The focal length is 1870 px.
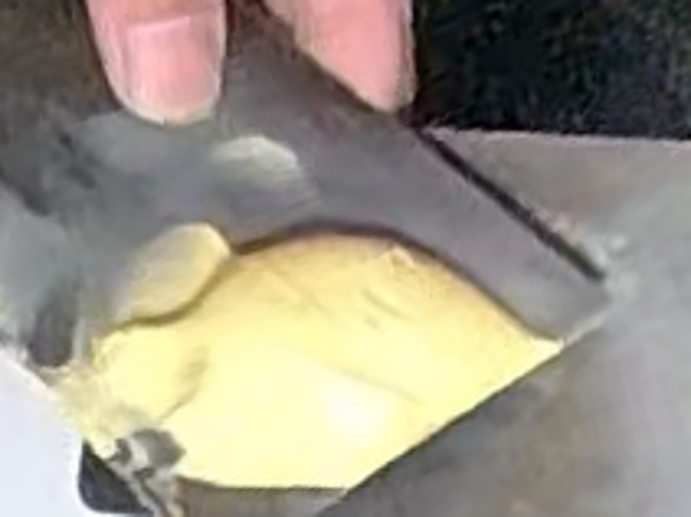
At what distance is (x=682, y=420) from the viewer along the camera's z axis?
0.311 m

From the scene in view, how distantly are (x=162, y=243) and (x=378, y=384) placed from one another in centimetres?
4.9

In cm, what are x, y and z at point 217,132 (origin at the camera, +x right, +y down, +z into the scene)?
(-2.2, -2.2, 32.2)

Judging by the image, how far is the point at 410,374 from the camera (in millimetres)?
290

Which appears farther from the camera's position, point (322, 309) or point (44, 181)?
point (44, 181)

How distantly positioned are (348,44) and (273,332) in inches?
2.37

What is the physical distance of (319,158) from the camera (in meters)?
0.318

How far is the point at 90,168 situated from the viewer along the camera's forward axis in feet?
1.059

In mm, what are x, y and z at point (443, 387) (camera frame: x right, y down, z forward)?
(15, 20, 291)

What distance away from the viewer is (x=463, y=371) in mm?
292

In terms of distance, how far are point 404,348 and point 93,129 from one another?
74 millimetres

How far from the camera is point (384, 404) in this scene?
0.288 meters

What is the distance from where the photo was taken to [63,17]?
335mm

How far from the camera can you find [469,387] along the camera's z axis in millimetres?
292

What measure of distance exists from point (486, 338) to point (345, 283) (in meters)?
0.024

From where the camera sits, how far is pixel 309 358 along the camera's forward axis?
289mm

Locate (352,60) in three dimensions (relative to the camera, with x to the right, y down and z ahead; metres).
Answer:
(0.001, -0.034, 0.324)

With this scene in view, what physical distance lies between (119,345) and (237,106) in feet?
0.162

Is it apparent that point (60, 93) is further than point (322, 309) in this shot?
Yes

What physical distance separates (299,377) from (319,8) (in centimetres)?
7.1
